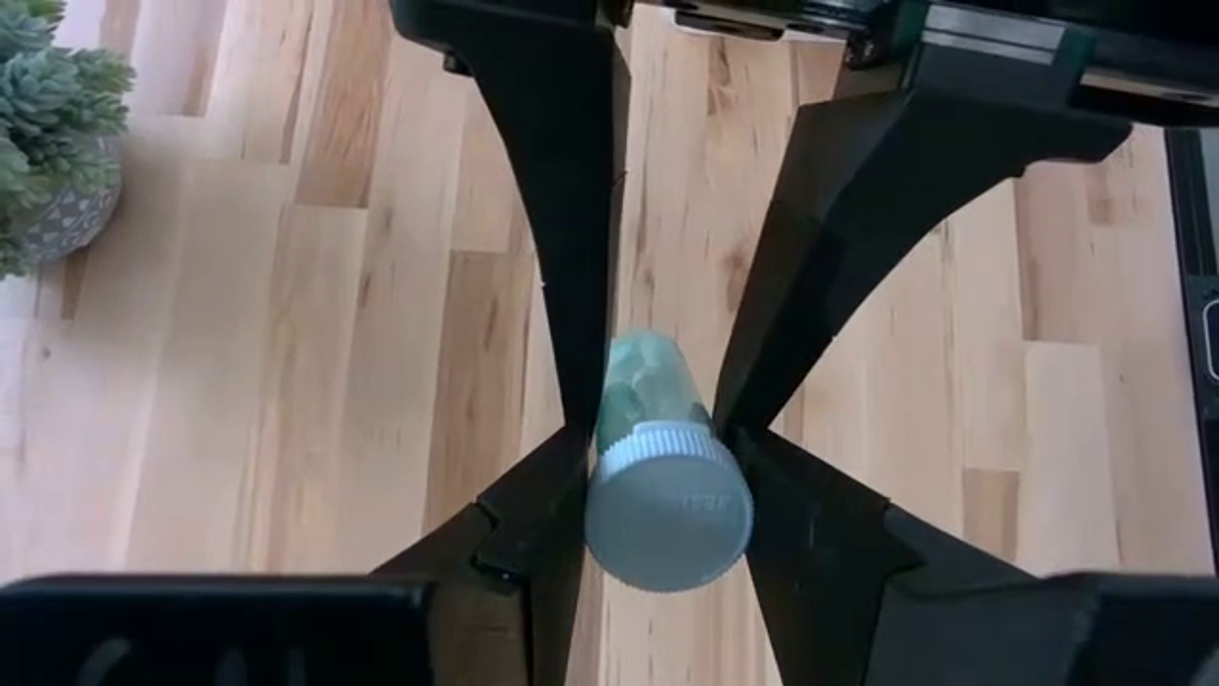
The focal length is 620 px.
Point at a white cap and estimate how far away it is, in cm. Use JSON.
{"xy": [671, 502], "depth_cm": 8.9}
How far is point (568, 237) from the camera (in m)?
0.09
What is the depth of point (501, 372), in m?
0.31
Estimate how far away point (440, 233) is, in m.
0.32
